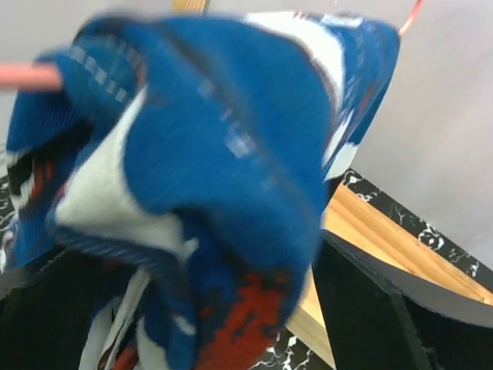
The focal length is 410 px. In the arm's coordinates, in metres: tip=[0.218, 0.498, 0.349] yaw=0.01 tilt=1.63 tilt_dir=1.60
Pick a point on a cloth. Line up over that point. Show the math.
Cloth: pixel (192, 140)
Where the gripper would land: below the picture
Offset right in the picture ≈ -0.017 m
Offset up in the picture ≈ -0.025 m, ignoring height (the point only appears above the landing spot because of the viewpoint)
Picture right, in the arm's axes = (cos(yaw), sin(yaw)) = (cos(0.01), sin(0.01)) = (1.000, 0.010)
Picture up, in the arm's axes = (-sin(yaw), cos(yaw)) = (-0.010, 1.000)
Move = offset right * picture right + offset up * picture up = -0.017 * (1.000, 0.010) + (-0.025) * (-0.010, 1.000) = (-0.017, -0.025) m
Goal = tip + move = (0.218, 0.498) + (-0.017, -0.025) = (0.201, 0.473) m
Length of the move = sqrt((-0.017)^2 + (-0.025)^2) = 0.030 m
Lined up to begin with (within 0.02 m)? 0.030 >= 0.02, so no
